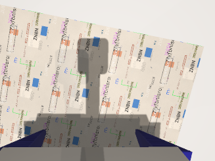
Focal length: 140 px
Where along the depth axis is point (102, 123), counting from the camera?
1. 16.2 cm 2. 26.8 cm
1
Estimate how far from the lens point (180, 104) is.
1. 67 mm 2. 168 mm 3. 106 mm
2
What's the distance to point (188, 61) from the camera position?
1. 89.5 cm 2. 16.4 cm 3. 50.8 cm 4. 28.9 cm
2
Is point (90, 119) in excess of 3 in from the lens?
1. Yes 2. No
1
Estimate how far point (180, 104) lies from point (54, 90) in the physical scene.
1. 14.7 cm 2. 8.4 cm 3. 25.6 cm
1
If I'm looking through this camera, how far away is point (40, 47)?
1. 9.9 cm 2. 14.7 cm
2
